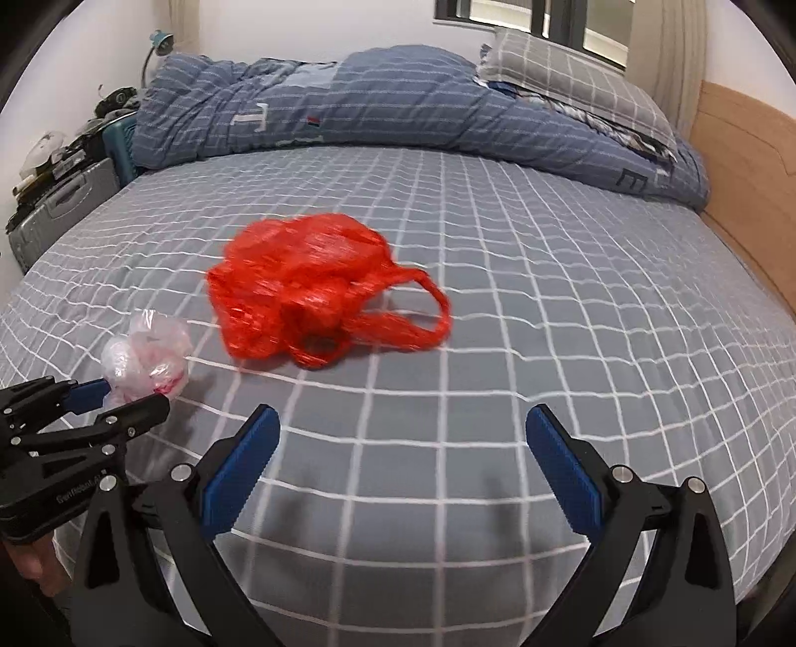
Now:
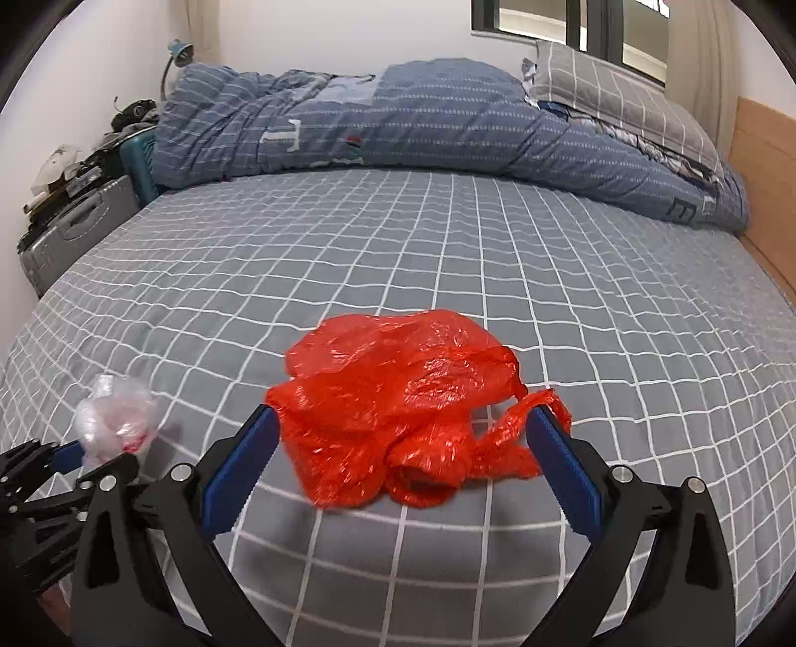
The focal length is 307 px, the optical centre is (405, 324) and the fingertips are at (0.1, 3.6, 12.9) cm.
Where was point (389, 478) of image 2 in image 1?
[285, 334]
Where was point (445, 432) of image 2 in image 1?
[321, 286]
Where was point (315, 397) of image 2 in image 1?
[235, 266]
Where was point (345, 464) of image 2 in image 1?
[252, 316]
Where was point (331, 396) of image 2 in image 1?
[246, 267]
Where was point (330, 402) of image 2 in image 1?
[244, 271]
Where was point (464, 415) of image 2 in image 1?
[337, 275]
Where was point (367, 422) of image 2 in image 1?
[272, 289]
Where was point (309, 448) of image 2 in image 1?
[228, 306]
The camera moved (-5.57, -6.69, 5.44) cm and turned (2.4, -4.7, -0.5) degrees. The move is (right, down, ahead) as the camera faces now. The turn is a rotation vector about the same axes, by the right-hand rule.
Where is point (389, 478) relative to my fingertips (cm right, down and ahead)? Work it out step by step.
In image 1: (285, 334)
Lens distortion: too large to triangulate
Depth by eye ≈ 14.5 cm
Right of the camera ≈ -0.8 cm
Down from the camera ≈ 8.0 cm
Offset = (right, down, depth) - fingertips = (-0.8, 8.0, 14.5) - (0.1, 3.6, 12.9) = (-0.9, 4.4, 1.6) cm
Between the fingers? no
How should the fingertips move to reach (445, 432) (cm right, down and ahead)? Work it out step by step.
In image 1: (321, 286)
Lens distortion: small
Corrected for the turn = (321, 286) rotated by (-2.4, 4.7, 0.5) degrees = (348, 299)
Parallax in y = 299 - 432 = -133 px
Pixels from centre = 299 - 324 = -25 px
Depth = (focal length · move down - pixels from centre · move ahead) / parallax = (307 · (-6.69) - (-25) · 5.44) / (-133) = (-2053.83 - (-136)) / (-133) = -1917.83 / (-133) = 14.4 cm
Right of the camera ≈ 2.0 cm
Down from the camera ≈ 5.3 cm
Offset = (right, down, depth) - fingertips = (2.0, 5.3, 14.4) - (0.1, 3.6, 12.9) = (1.9, 1.7, 1.5) cm
Between the fingers? no
